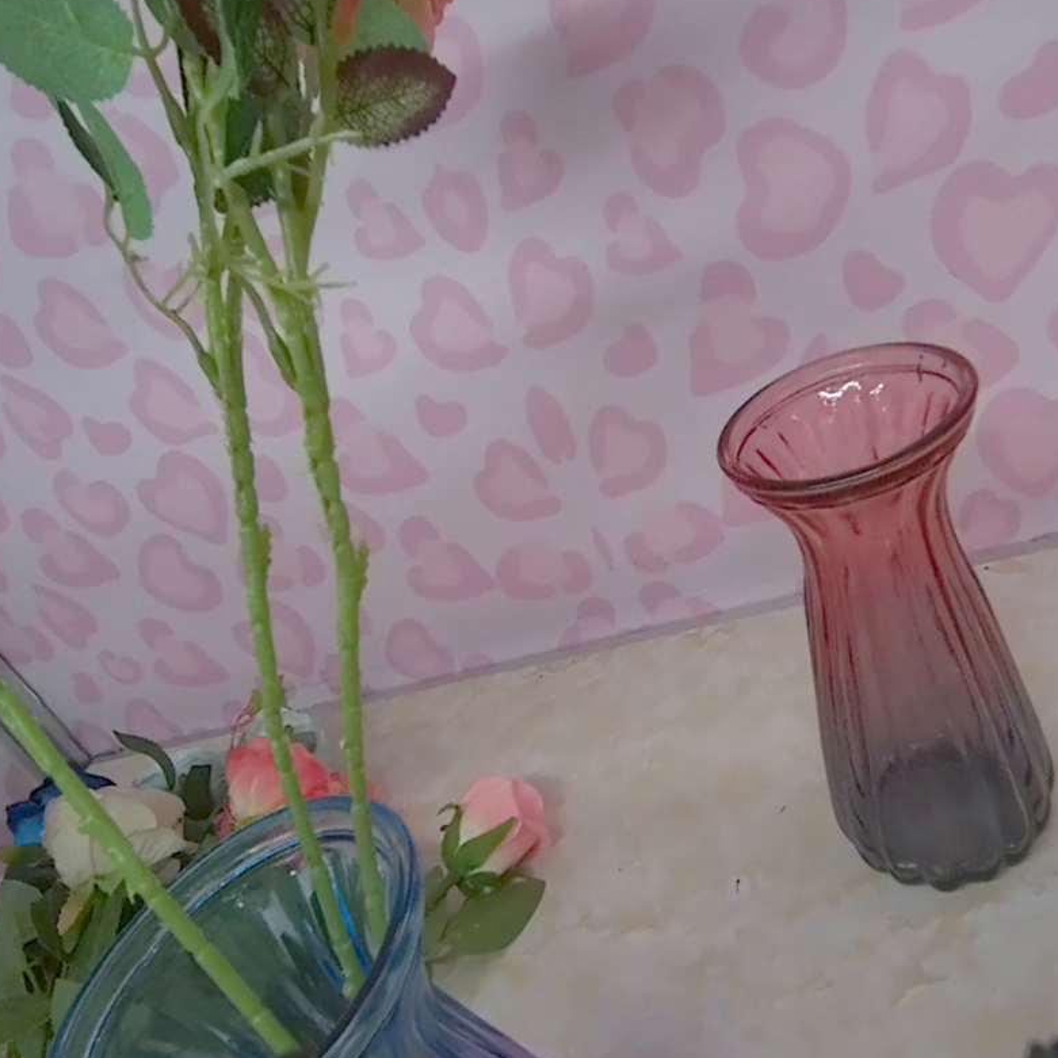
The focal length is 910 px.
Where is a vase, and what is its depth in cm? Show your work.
Location: (967, 793)
Edge pixels: (835, 354), (939, 887)
Apparent size = √((939 - 835)² + (887 - 354)²) = 543 px
Actual size ≈ 22.8 cm
Depth = focal length · actual size / apparent size = 910 · 22.8 / 543 = 38.2 cm
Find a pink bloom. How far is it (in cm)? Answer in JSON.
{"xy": [499, 803], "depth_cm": 51.5}
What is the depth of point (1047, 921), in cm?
39.3
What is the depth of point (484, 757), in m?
0.629
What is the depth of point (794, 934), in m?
0.435
